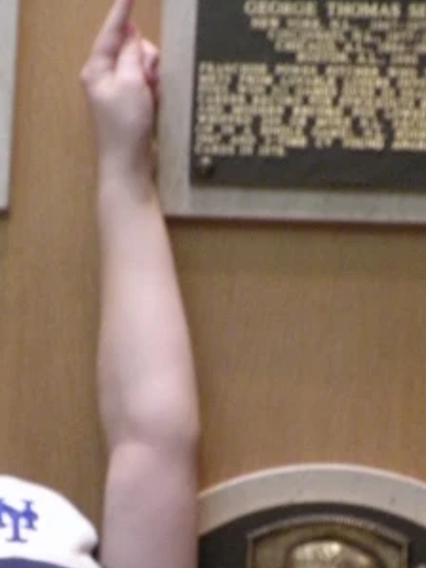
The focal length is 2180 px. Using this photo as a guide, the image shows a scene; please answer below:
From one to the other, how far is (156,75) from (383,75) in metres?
0.29

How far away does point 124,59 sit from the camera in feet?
9.26

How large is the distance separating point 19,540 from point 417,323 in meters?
0.71

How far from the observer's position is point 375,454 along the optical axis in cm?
280

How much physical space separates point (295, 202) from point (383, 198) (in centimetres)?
11

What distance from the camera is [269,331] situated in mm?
2846

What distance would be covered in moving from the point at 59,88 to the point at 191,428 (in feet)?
1.64

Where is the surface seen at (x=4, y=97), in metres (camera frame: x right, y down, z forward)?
(-0.27, -0.25, 2.88)

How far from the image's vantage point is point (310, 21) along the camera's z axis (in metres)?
2.84

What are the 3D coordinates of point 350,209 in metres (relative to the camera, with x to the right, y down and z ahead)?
(0.18, -0.10, 2.83)

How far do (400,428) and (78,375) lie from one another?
16.7 inches

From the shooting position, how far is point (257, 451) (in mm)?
2811

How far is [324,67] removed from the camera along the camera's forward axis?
283 cm

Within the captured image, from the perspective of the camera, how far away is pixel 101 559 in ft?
8.74

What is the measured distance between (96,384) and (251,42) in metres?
0.49

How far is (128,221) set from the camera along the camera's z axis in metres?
2.80

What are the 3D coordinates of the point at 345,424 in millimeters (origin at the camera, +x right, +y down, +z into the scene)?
(170, 181, 2811)

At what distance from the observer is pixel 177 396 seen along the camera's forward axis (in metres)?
2.73
